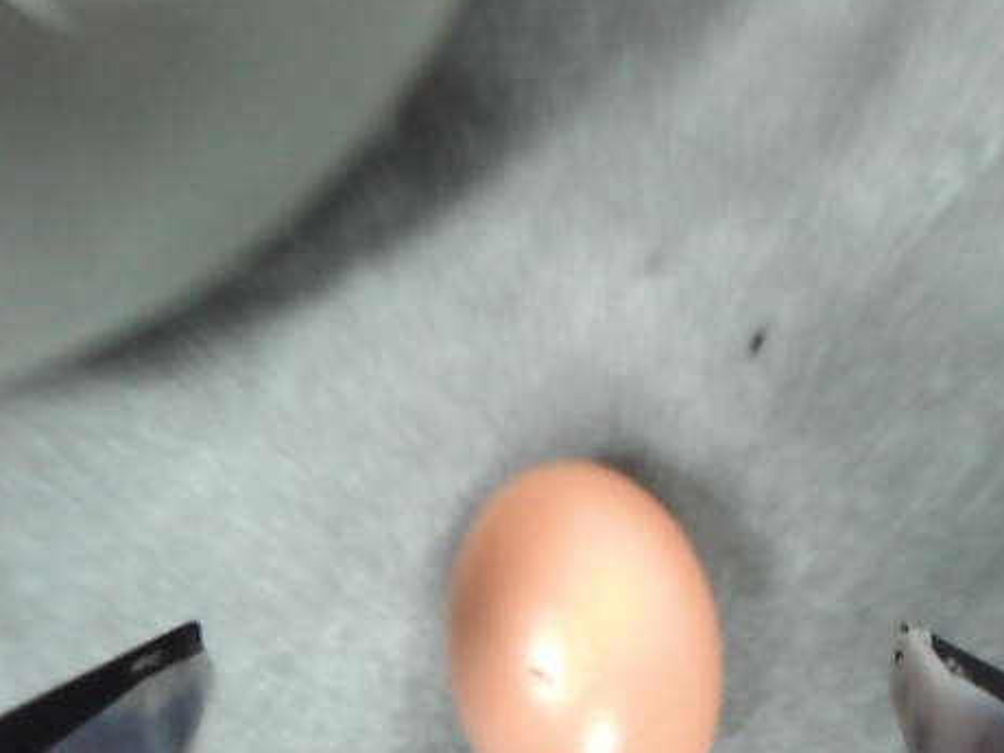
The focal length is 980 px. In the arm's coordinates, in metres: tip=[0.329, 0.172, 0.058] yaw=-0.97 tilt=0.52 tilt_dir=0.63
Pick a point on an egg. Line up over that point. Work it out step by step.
Egg: at (586, 647)
Where the gripper would land: (556, 644)
Gap right in the image ≈ 0.005 m
Gap up in the image ≈ 0.000 m
Image right, in the arm's axes = (cos(yaw), sin(yaw)) = (cos(-0.97), sin(-0.97)) = (0.565, -0.825)
Image up, in the arm's axes = (-sin(yaw), cos(yaw)) = (0.825, 0.565)
Move = gap right × image right + gap up × image up = 0.005 × (0.565, -0.825) + 0.000 × (0.825, 0.565) = (0.003, -0.004) m
New position = tip + move = (0.329, 0.172) + (0.003, -0.004) = (0.332, 0.168) m
Length of the move = √(0.003² + (-0.004)²) = 0.005 m
Lined up to begin with (within 0.02 m)? 0.005 < 0.02, so yes
